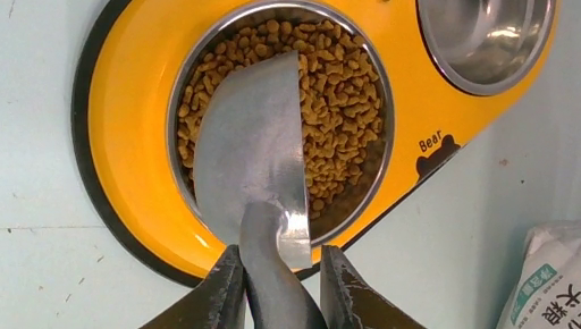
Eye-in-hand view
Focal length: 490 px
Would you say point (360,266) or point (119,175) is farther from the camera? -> point (360,266)
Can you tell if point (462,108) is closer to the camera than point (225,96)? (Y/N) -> N
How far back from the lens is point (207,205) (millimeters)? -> 173 millimeters
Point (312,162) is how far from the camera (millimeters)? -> 282 millimeters
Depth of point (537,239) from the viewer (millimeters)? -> 421 millimeters
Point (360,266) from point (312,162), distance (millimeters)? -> 121 millimeters
